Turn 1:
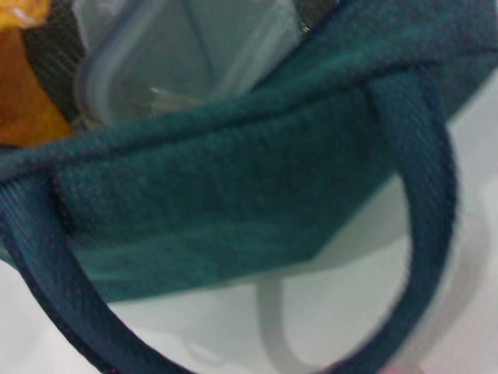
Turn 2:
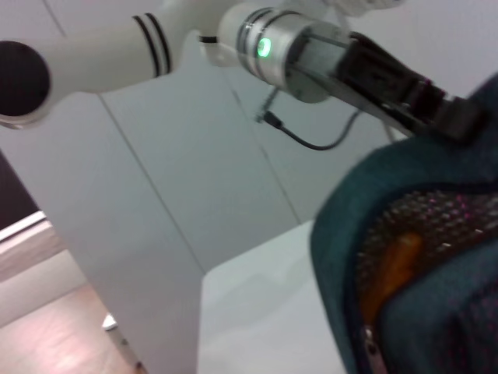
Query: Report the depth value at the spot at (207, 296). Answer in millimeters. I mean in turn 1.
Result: 297
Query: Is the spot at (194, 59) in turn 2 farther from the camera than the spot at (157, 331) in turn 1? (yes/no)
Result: yes
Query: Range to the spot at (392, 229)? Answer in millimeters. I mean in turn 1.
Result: 279
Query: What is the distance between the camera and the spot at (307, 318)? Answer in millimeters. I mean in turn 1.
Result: 272
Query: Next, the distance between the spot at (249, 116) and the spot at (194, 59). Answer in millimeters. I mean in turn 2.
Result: 244
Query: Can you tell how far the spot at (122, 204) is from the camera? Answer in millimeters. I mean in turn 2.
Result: 1588
